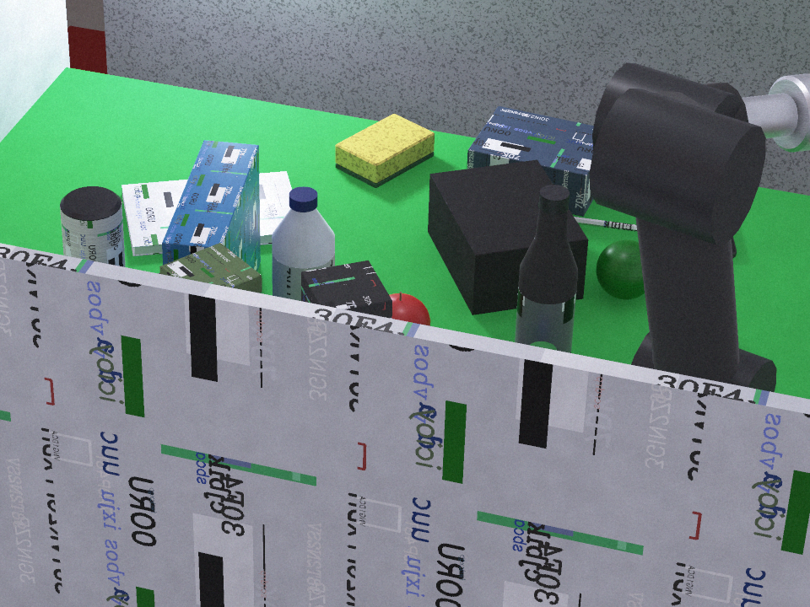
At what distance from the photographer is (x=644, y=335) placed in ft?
7.939

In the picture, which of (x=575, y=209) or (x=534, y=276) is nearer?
(x=534, y=276)

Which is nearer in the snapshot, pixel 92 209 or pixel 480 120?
pixel 92 209

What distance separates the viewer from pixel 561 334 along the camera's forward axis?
7.512 ft

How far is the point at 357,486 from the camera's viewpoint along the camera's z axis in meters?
1.952

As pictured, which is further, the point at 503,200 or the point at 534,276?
the point at 503,200

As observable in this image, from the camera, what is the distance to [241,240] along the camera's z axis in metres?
2.377

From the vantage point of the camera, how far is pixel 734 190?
182.1cm

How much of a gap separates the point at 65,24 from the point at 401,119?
46.8cm

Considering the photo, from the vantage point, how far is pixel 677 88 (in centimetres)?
215.9

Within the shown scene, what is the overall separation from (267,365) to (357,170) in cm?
78.7

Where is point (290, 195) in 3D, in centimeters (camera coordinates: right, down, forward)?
(-11.9, -11.3, 230.7)

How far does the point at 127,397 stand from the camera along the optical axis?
197.2cm

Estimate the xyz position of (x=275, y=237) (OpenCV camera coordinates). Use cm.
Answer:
(-13.6, -7.0, 232.9)

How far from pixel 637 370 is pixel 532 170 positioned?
758 millimetres

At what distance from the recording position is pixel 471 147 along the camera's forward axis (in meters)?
2.622

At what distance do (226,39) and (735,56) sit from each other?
2.253 feet
